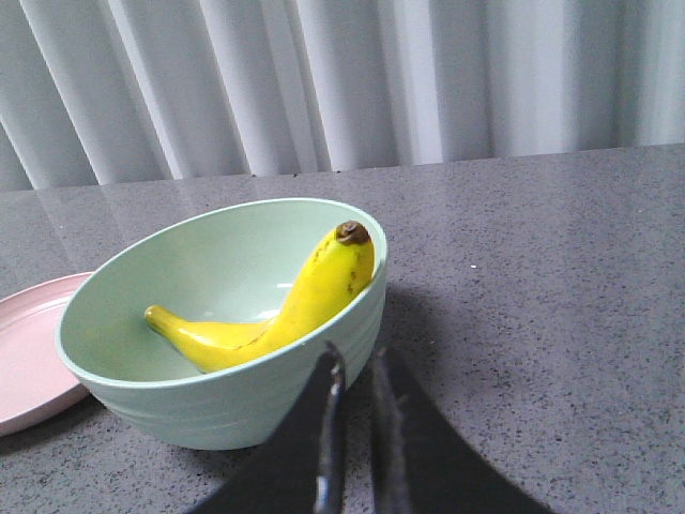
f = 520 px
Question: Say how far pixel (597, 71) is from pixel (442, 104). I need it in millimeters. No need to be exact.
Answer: 175 mm

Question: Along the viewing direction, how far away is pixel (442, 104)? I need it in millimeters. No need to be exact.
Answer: 656 mm

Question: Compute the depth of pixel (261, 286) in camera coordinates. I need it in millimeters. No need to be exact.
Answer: 415 mm

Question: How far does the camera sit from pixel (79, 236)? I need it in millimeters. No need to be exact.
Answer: 688 mm

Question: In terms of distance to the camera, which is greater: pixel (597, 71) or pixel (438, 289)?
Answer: Pixel (597, 71)

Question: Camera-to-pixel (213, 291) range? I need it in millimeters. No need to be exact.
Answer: 410 mm

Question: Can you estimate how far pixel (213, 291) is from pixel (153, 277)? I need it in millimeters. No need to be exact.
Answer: 46 mm

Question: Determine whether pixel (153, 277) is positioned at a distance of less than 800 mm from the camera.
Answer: Yes

